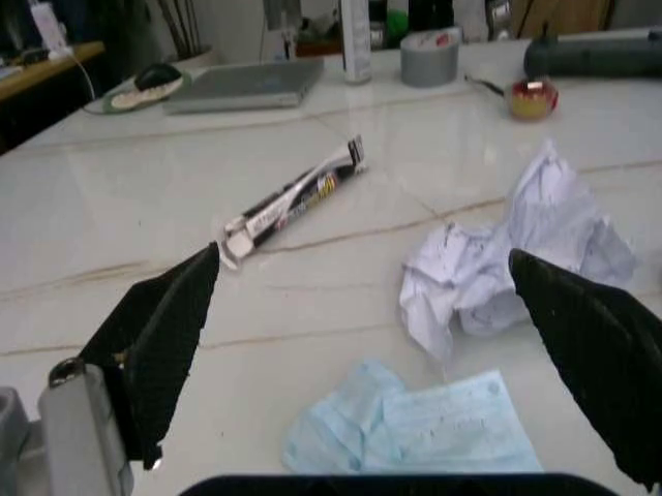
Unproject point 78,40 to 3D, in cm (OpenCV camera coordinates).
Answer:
(-145.4, -91.7, 192.7)

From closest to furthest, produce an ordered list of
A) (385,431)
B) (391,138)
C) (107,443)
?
(107,443), (385,431), (391,138)

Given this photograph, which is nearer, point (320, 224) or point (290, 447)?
point (290, 447)

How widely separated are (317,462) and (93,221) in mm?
426

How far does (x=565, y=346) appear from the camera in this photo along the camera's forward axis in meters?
0.093

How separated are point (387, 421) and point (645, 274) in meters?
0.237

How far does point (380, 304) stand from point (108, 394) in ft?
0.786

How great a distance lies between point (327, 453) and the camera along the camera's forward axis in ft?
0.682

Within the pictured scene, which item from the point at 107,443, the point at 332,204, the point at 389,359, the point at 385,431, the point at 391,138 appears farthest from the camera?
the point at 391,138

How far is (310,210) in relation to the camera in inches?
15.69

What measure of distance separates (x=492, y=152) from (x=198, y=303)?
1.368ft

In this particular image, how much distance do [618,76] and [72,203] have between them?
0.838 m

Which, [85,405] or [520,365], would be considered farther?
[520,365]

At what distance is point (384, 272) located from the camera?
1.034 ft

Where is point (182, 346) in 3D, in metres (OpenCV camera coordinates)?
(-0.040, 0.020, 0.091)

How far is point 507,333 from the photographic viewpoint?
9.96 inches

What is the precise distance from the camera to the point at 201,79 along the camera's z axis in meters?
0.771

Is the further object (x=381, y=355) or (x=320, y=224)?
(x=320, y=224)

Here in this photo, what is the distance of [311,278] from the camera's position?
1.062 feet

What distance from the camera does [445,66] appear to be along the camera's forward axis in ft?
1.879

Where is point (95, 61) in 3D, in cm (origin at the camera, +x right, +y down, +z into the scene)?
(-114.5, -70.0, 163.2)

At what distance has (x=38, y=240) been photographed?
1.468 feet

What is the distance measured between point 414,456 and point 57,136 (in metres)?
0.862
